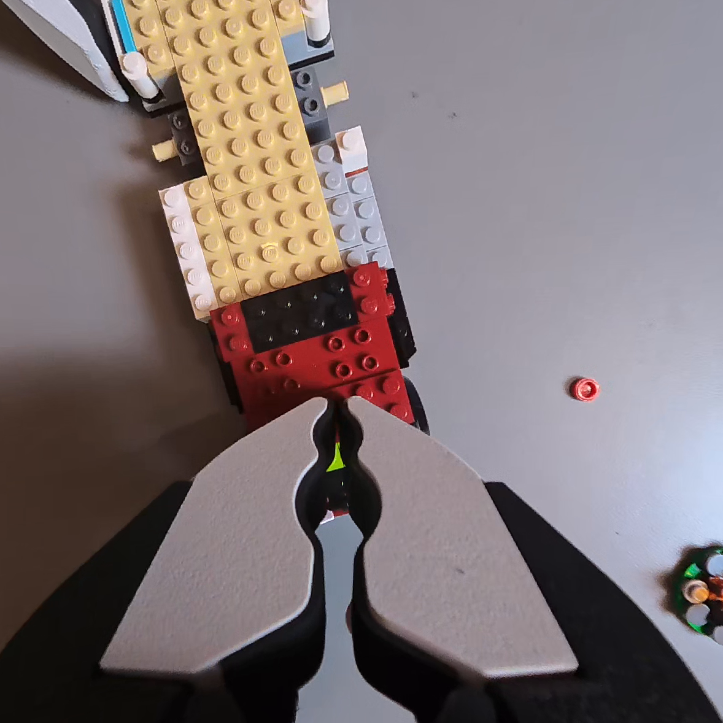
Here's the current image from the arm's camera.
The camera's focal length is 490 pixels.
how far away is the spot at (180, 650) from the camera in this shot 5.9 centimetres.
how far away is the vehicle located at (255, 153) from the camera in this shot 15.8 centimetres.
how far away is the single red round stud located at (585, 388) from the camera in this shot 17.2 centimetres.
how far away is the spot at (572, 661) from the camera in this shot 6.0 centimetres.
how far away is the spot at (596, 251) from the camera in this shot 17.5 centimetres.
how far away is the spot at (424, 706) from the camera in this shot 6.4 centimetres.
